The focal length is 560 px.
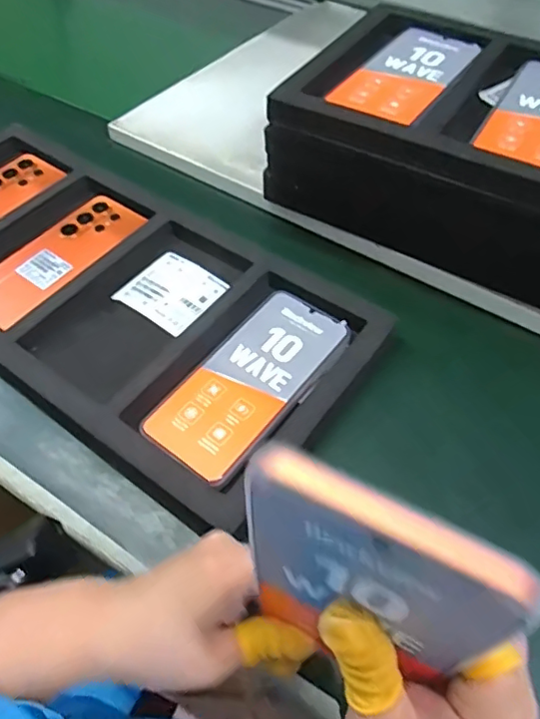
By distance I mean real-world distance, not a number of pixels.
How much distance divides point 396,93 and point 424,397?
9.79 inches

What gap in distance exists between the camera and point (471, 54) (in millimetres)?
496

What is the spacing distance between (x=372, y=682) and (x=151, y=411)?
0.265 meters

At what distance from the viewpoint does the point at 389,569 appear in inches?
5.88

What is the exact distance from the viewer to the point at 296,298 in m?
0.473

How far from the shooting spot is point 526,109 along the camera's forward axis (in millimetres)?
443

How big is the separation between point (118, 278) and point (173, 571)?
301mm

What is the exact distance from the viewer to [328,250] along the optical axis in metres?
0.547

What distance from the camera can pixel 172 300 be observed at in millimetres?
488

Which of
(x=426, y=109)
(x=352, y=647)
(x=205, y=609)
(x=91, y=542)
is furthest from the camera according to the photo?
(x=426, y=109)

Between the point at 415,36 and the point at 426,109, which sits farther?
the point at 415,36

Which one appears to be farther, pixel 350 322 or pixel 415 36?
pixel 415 36

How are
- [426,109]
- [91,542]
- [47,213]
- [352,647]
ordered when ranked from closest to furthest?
[352,647] < [91,542] < [426,109] < [47,213]

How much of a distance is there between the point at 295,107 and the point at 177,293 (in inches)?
7.21

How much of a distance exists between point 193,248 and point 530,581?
448 millimetres

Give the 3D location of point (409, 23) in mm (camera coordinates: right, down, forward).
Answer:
(132, -319, 522)

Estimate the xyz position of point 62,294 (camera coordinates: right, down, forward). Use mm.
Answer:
(-176, -55, 473)

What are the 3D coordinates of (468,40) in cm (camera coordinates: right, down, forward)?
(18.4, -29.6, 51.1)

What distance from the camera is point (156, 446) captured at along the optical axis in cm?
40.0

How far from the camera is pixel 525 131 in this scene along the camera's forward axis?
1.383 feet

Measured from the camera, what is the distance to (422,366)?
0.455 m

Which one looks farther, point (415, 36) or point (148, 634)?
point (415, 36)

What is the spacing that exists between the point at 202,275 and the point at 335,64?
214 mm
